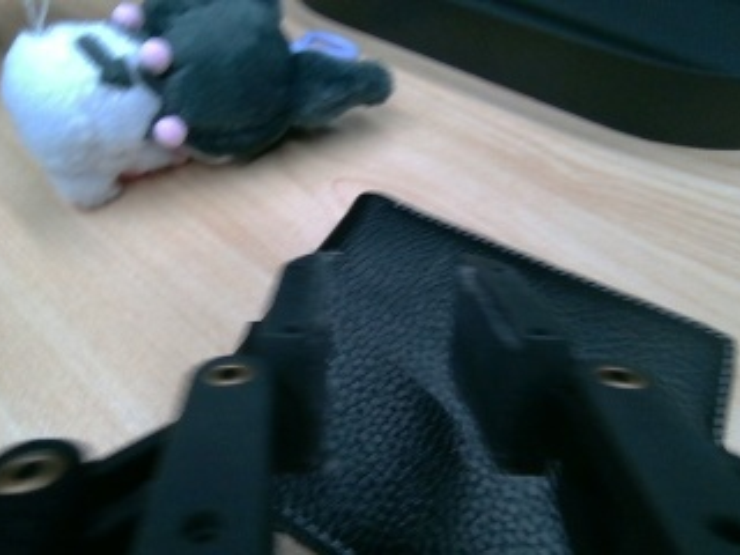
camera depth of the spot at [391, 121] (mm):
209
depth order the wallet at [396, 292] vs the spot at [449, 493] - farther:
wallet at [396, 292]
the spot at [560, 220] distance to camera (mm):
174
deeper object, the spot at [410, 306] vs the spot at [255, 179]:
spot at [255, 179]
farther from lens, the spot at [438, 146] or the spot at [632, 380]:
spot at [438, 146]
